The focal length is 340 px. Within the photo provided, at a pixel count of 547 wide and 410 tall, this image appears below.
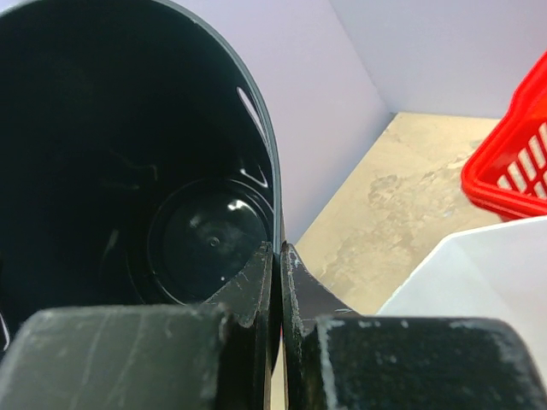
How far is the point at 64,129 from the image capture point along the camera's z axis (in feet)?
0.653

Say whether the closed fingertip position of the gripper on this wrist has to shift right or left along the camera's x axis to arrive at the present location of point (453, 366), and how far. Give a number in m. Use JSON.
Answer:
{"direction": "right", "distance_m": 0.017}

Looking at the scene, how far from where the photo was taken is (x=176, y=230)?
0.809 ft

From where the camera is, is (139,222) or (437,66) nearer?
(139,222)

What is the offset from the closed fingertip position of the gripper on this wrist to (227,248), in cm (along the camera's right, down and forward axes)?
(-3.6, 0.9, 8.8)

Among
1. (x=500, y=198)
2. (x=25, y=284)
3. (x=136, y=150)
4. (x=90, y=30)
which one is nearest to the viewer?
(x=90, y=30)

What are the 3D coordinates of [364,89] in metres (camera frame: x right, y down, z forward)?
(0.186, -0.267, 0.739)

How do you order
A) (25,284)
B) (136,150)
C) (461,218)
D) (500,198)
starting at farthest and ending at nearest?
1. (461,218)
2. (500,198)
3. (136,150)
4. (25,284)

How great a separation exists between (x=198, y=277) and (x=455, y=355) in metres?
0.217

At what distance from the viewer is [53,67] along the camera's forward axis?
0.175 m

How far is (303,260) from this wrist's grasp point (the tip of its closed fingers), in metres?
0.537

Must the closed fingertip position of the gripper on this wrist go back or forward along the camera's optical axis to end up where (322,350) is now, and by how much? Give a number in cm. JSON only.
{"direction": "back", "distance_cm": 11.7}

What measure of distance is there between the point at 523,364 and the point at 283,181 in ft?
2.203

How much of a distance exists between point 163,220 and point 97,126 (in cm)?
7.8

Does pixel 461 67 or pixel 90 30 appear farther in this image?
pixel 461 67

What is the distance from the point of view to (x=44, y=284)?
199mm

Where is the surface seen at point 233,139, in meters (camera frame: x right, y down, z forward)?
(-0.030, -0.046, 0.218)

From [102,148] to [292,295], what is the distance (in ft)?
0.619

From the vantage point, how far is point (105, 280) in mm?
227

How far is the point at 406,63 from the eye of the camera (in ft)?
2.088

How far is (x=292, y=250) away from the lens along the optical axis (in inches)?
5.21

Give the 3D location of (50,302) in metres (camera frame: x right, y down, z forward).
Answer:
(-0.138, 0.056, 0.200)

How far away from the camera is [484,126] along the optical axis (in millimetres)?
598

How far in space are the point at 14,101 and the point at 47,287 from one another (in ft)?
0.353

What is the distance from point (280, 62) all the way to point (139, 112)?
0.470 metres

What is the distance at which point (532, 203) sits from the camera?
235mm
